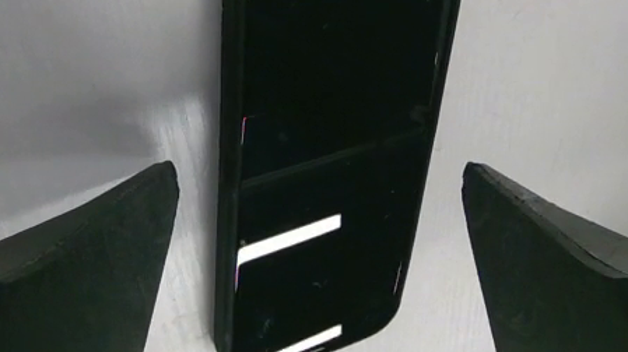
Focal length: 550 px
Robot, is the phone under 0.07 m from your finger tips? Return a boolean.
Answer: True
